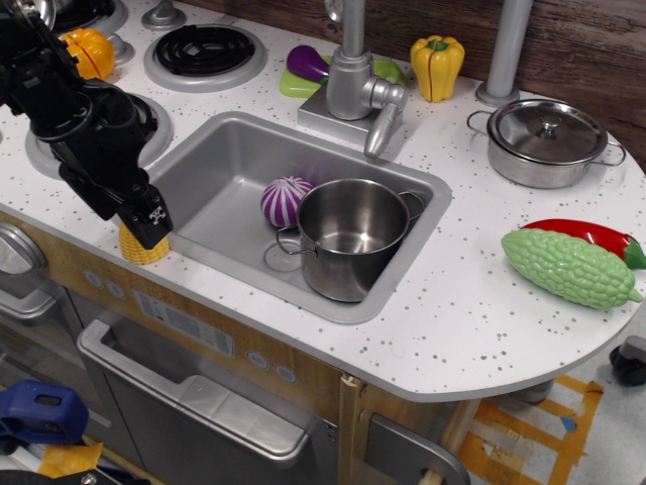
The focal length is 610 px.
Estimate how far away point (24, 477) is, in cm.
25.5
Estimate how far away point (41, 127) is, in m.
0.365
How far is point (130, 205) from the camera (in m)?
0.402
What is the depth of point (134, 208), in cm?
40.2
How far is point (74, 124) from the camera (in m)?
0.366
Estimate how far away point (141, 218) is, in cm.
41.0
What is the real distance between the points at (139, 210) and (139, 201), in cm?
0.7
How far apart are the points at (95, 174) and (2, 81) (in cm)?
7.5
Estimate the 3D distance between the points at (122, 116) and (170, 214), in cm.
7.5
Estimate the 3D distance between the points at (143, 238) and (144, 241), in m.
0.006
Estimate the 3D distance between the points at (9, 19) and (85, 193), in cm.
17.2
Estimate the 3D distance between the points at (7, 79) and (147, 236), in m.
0.131
